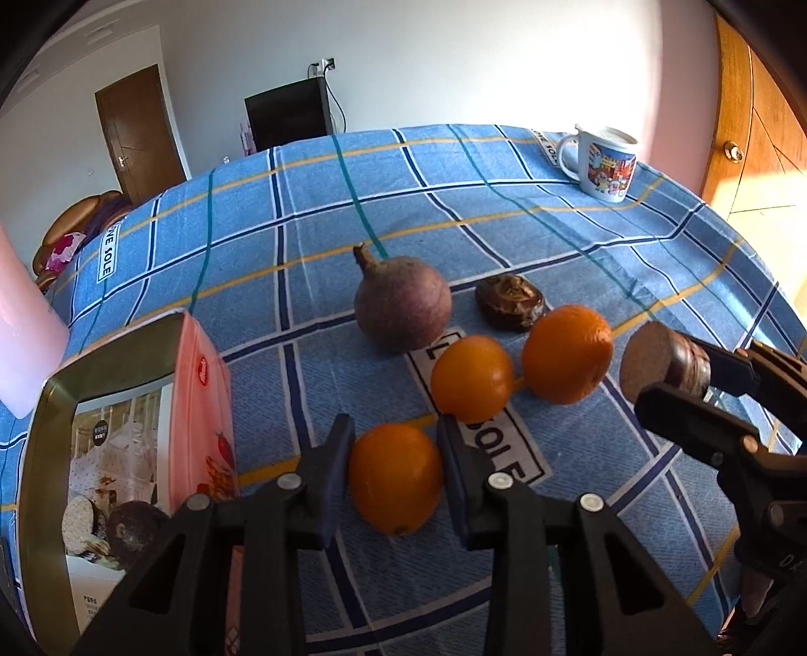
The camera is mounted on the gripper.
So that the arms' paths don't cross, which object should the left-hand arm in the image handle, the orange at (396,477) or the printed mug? The orange
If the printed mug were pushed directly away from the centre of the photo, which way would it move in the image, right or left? Right
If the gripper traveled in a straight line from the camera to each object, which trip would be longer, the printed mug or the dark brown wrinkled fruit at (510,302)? The printed mug
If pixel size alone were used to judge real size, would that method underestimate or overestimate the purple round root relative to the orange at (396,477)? Underestimate
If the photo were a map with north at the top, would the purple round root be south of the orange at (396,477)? No
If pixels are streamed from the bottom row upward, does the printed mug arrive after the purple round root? Yes
